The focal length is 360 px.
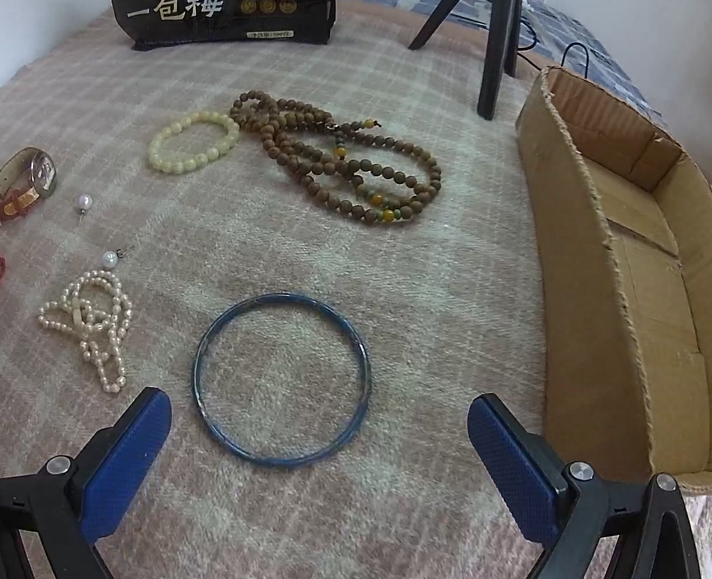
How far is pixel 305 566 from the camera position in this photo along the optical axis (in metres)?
0.100

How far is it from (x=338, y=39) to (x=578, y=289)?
0.327 metres

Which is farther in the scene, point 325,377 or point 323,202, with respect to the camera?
point 323,202

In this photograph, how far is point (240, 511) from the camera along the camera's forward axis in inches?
4.22

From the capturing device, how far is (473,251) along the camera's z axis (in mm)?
178

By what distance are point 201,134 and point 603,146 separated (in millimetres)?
310

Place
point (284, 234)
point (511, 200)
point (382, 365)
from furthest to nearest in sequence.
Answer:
point (511, 200)
point (284, 234)
point (382, 365)

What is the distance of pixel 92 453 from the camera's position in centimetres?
6.2

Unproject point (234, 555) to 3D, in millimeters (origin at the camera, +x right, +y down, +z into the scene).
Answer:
(-41, 97, 98)

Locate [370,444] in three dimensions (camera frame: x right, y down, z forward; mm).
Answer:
(6, 58, 126)

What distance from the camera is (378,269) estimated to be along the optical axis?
16.5 cm

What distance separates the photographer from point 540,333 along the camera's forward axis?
0.159 m

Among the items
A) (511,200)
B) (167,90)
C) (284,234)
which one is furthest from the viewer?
(167,90)

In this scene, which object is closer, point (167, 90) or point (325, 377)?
point (325, 377)

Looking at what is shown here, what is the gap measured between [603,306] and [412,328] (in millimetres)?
80

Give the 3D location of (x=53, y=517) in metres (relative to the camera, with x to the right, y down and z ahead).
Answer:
(-0.056, 0.045, 0.039)

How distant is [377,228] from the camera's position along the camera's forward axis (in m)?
0.177

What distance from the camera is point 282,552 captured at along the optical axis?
10.2 centimetres

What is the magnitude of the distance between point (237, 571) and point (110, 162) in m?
0.238

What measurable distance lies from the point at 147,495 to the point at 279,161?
0.564ft

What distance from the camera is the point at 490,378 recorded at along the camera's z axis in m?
0.145

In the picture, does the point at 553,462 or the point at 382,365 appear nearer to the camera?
the point at 553,462

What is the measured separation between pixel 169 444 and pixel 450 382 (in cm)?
11.5
